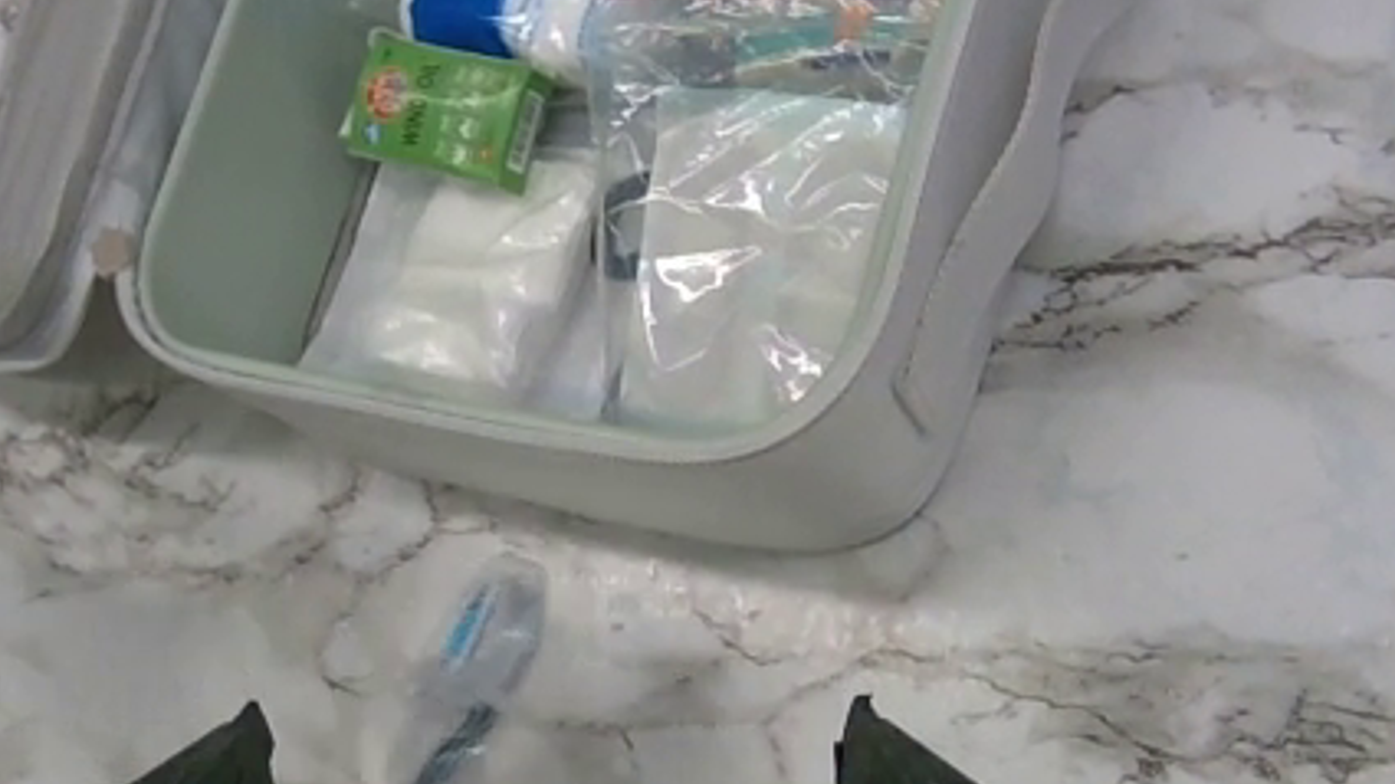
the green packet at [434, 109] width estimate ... 3.4 cm
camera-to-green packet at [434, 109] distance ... 37.4 cm
